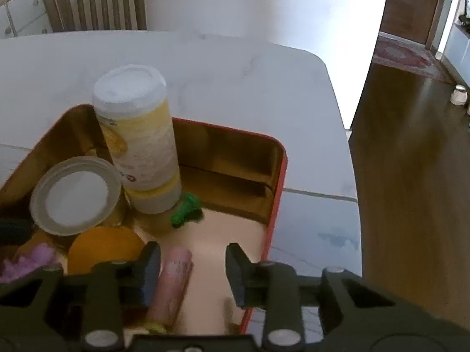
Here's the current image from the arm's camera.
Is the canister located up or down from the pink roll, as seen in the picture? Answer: Up.
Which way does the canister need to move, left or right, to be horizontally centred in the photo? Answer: Right.
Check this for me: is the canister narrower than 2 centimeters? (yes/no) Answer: No.
